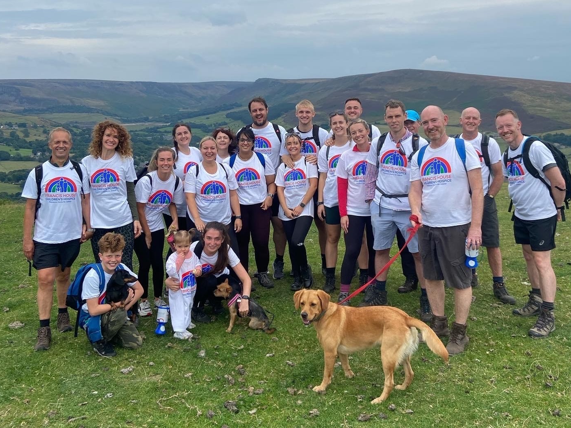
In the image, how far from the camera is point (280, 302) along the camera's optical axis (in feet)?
27.5

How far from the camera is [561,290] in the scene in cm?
820

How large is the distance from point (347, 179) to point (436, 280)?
97.8 inches

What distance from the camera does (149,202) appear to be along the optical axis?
757cm

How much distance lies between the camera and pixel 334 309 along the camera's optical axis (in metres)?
5.58

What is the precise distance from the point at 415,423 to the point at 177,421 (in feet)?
9.00

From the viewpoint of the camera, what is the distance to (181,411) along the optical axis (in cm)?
501

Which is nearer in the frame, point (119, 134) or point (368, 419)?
point (368, 419)

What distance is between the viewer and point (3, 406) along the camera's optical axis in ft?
16.9

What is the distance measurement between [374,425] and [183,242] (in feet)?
13.1

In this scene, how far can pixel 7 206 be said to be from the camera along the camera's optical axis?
21037 mm

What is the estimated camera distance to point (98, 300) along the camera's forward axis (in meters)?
6.27

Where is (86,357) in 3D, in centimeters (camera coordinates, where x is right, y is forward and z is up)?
(-306, 631, -221)

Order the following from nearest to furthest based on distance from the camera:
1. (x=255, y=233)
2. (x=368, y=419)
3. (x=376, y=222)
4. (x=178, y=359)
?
1. (x=368, y=419)
2. (x=178, y=359)
3. (x=376, y=222)
4. (x=255, y=233)

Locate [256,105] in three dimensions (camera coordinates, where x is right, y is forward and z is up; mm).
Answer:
(-627, 8955, 2388)

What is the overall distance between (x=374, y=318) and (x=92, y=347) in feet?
14.9

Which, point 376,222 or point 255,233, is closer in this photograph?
point 376,222

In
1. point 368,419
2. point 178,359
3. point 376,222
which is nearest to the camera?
point 368,419

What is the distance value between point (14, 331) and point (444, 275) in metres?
7.34

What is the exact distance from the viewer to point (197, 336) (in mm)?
6924

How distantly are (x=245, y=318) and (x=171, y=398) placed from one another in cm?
223

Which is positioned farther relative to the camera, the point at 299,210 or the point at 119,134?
the point at 299,210

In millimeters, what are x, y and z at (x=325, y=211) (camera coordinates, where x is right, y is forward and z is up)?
(831, 8442, 60)
